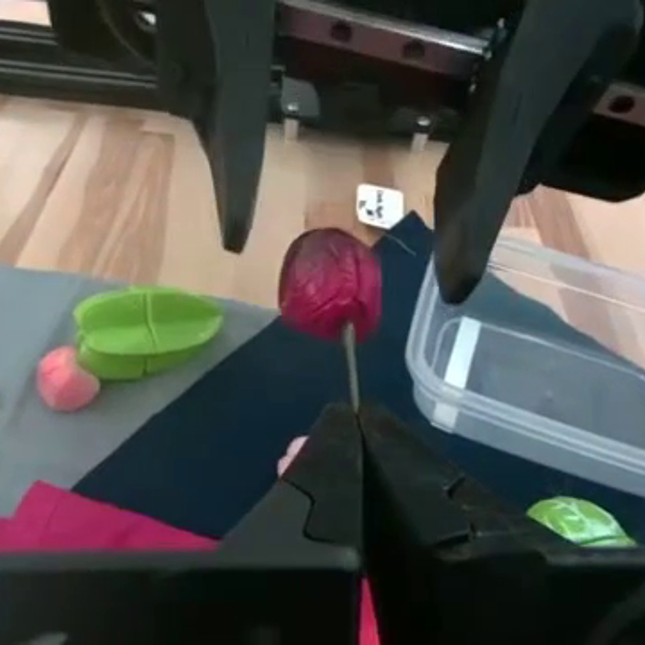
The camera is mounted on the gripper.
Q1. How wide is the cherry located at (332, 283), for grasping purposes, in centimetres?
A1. 2.0 cm

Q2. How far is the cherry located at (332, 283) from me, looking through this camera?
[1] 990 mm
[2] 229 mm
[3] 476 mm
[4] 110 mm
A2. 4

